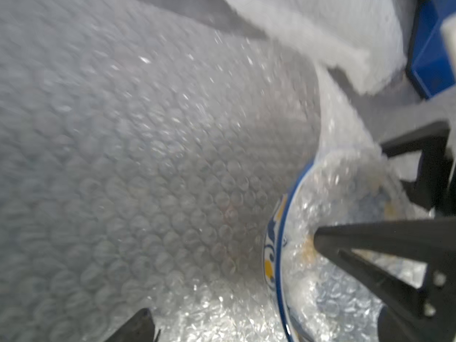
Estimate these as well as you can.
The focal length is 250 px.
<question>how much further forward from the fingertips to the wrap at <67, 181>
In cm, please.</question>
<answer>3</answer>
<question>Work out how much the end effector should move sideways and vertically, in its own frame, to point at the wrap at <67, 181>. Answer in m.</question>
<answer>left by 0.08, then up by 0.04</answer>
